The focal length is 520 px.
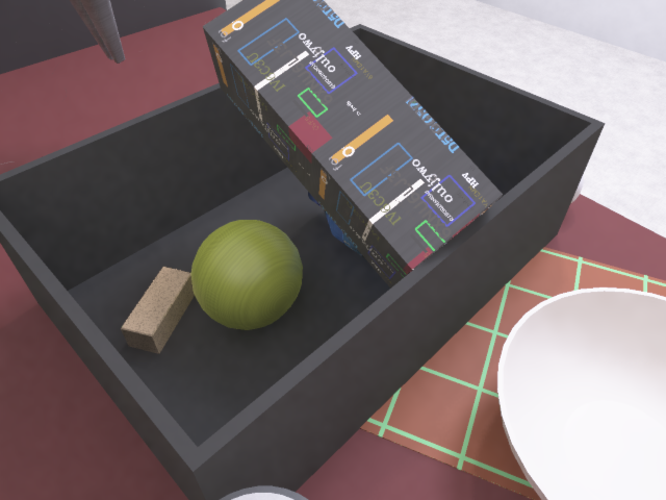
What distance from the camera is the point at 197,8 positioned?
84.4 cm

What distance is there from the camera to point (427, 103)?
515mm

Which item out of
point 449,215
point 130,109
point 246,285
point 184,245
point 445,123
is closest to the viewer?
point 449,215

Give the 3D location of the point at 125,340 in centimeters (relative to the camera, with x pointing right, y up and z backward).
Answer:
(-15.9, -6.9, -40.3)

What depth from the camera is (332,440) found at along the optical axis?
327 mm

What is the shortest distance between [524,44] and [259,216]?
242.0cm

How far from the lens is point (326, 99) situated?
0.319 m

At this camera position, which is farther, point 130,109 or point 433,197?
point 130,109

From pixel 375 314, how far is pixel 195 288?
15.5 cm

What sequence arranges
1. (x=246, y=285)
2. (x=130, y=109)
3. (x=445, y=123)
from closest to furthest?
(x=246, y=285) < (x=445, y=123) < (x=130, y=109)

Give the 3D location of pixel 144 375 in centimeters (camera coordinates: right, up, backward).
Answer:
(-13.7, -9.1, -38.1)

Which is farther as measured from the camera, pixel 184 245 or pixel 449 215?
pixel 184 245

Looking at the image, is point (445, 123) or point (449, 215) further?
point (445, 123)

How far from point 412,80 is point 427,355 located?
27.5 cm

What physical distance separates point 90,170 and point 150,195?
61 mm

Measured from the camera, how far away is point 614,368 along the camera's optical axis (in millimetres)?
376

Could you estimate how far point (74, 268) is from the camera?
0.430m

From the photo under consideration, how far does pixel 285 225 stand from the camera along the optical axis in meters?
0.495

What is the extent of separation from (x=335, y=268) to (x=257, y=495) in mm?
263

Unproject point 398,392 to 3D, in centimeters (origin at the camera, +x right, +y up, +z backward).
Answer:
(4.7, -10.2, -37.5)

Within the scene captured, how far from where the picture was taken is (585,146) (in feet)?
1.311

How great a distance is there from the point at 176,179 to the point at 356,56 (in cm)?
20.9

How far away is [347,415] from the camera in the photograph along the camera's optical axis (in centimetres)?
32.3
